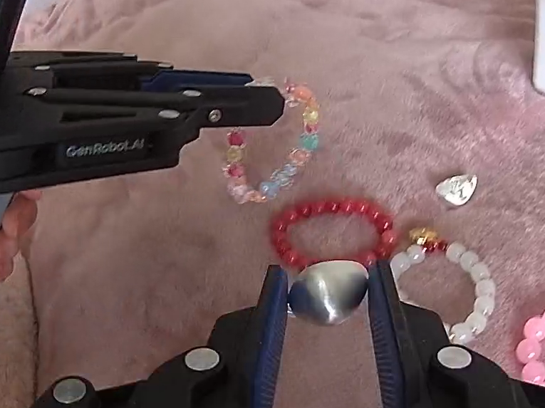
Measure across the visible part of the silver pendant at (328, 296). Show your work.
True span: about 1.8 cm
Endpoints: (328, 261), (328, 325)
Span in the image = 325 - 261 = 64 px
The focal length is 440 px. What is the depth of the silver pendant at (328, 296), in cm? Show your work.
Depth = focal length * true span / span in the image = 440 * 1.8 / 64 = 12.4 cm
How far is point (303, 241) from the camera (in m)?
0.264
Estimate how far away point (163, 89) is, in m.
0.199
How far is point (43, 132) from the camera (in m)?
0.110
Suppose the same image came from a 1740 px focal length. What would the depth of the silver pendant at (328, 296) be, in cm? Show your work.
Depth = focal length * true span / span in the image = 1740 * 1.8 / 64 = 48.9 cm
